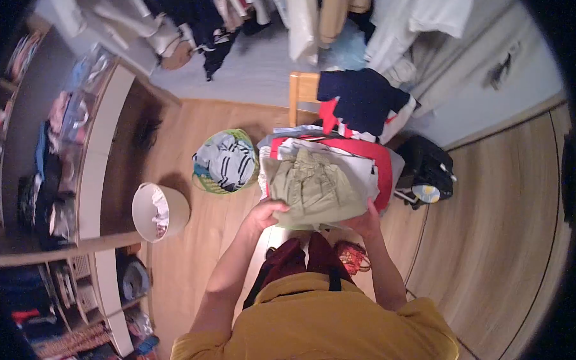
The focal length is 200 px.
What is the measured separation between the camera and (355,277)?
116.8cm

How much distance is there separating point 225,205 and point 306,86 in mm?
1026

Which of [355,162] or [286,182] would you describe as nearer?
[286,182]

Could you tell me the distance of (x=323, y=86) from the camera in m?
0.54

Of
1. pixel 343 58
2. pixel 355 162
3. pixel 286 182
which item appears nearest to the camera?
pixel 286 182

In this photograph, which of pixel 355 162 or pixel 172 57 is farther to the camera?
pixel 172 57

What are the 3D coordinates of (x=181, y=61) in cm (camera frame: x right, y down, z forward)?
(-64.3, -72.8, 89.3)

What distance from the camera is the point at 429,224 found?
3.421 ft

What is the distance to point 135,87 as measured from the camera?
3.180 feet

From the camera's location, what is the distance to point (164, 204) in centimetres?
120.5

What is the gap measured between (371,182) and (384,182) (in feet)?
0.21

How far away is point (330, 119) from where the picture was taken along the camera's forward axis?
66.7 cm

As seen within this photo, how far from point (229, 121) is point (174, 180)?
64.4 cm

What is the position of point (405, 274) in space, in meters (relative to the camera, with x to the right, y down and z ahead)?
(0.878, 0.701, 1.132)

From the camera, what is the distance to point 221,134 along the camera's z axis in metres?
1.10

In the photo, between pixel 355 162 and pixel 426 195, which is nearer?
pixel 355 162

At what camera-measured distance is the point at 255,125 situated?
1.33m

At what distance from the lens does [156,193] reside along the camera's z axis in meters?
1.17

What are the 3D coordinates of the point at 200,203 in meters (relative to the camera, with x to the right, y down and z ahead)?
(-0.641, 0.171, 1.328)

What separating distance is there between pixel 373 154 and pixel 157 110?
1548 millimetres

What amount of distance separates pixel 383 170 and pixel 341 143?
0.623 ft

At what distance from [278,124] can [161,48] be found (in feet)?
3.20

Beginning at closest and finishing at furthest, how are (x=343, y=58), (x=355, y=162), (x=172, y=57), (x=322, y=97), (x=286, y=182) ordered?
1. (x=286, y=182)
2. (x=322, y=97)
3. (x=355, y=162)
4. (x=343, y=58)
5. (x=172, y=57)
